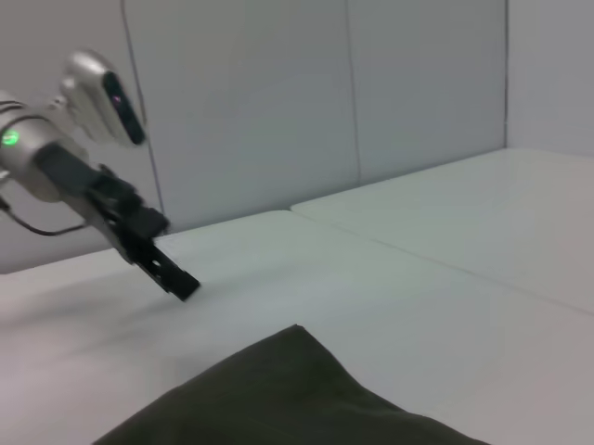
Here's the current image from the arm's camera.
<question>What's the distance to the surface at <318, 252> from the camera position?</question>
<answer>About 75.3 cm</answer>
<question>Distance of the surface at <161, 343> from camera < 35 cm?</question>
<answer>No</answer>
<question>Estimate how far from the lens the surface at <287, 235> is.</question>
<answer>About 83.4 cm</answer>
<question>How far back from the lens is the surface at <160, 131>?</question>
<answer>About 87.0 cm</answer>
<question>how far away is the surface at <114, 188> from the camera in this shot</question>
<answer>About 48.8 cm</answer>
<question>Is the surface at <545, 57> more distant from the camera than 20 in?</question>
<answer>Yes</answer>
